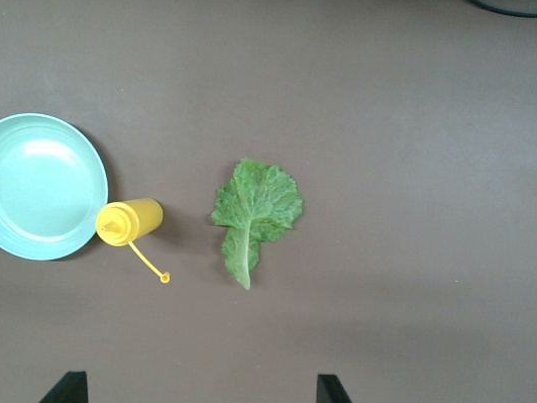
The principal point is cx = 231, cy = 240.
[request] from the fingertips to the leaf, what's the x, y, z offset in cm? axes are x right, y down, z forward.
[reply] 4.9, -10.9, 36.6
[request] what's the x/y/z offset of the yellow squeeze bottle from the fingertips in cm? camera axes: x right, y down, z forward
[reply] -10.0, -8.0, 24.1
